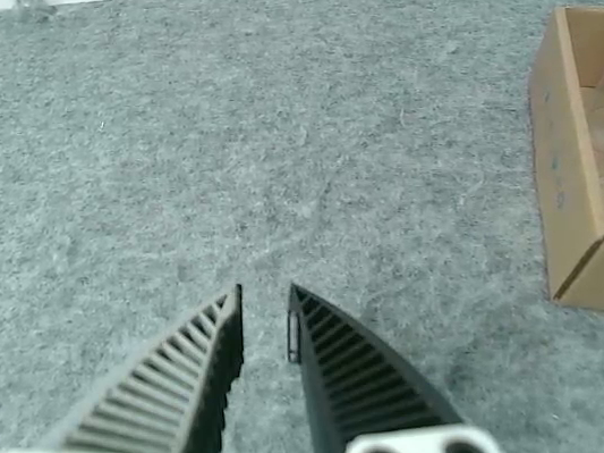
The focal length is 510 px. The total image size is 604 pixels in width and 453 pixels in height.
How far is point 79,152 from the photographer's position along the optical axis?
0.329 meters

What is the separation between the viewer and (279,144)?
32.1 centimetres

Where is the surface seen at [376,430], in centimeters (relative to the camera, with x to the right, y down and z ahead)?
(1.2, 3.3, 8.4)

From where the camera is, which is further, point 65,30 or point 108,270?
point 65,30

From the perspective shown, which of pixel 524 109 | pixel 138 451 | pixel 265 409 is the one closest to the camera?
pixel 138 451

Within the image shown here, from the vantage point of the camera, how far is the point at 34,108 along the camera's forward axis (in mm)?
363

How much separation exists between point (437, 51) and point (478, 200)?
0.139 m

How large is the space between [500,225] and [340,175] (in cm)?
9.2

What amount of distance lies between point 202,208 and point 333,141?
0.092 meters

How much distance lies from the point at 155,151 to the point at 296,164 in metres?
0.091

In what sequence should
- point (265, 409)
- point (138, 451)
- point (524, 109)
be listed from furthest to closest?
point (524, 109) > point (265, 409) > point (138, 451)

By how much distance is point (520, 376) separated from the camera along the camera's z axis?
217 millimetres

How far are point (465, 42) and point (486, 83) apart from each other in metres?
0.046

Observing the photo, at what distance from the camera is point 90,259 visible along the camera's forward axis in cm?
28.1

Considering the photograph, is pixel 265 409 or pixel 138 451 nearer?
pixel 138 451

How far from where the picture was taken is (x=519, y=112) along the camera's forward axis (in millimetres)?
321

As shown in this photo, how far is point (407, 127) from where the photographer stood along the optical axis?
321 mm

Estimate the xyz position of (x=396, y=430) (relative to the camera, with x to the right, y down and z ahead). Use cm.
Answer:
(1.5, 3.3, 8.4)

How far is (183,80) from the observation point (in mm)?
367

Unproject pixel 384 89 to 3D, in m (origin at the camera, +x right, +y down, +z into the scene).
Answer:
(0.056, -0.093, 0.346)

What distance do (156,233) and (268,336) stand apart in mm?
93

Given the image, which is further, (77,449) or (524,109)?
(524,109)

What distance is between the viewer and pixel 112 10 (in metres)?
0.427
